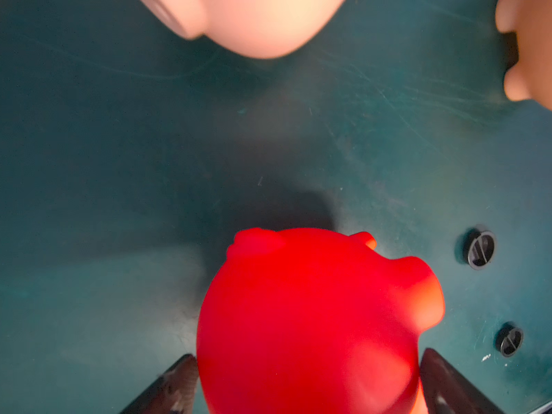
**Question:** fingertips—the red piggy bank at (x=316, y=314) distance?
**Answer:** roughly 1.9 centimetres

